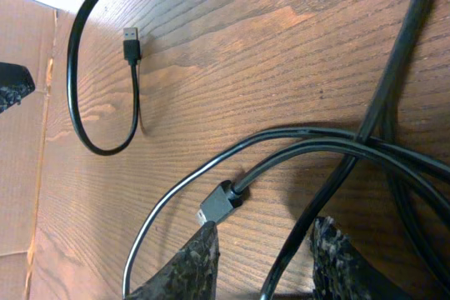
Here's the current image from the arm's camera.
Am I, at my fingertips, closer than 80 mm to the plug at x=223, y=200?
yes

